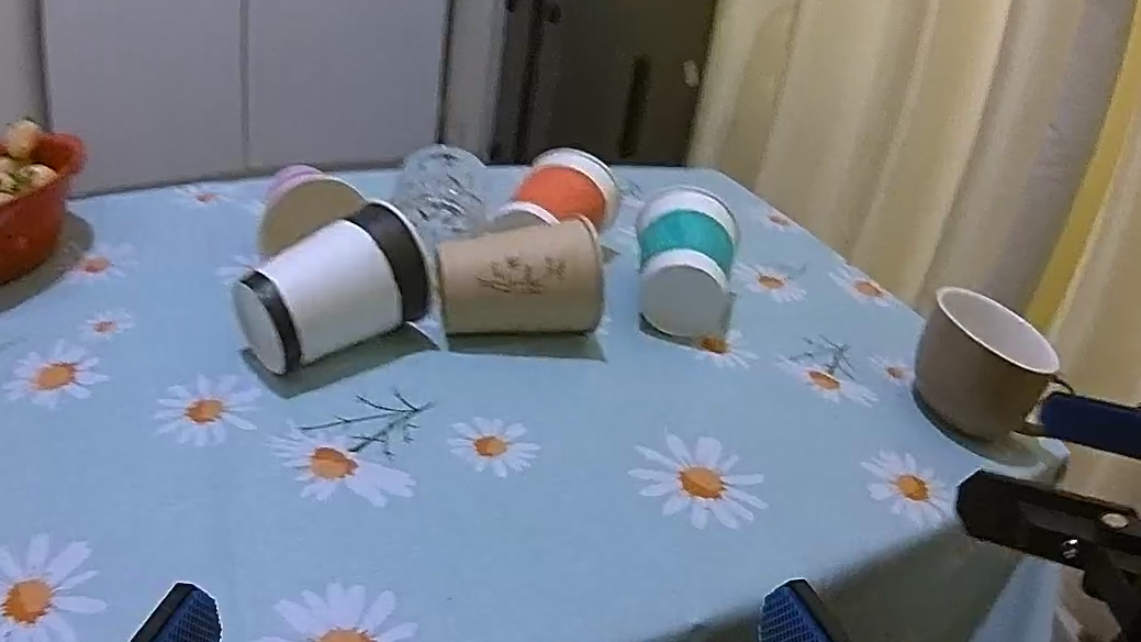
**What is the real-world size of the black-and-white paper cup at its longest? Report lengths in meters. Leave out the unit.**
0.105

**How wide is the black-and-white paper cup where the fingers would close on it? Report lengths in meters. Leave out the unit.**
0.062

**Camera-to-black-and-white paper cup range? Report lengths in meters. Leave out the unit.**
0.335

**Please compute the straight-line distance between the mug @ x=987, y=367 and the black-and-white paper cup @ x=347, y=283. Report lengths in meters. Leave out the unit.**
0.374

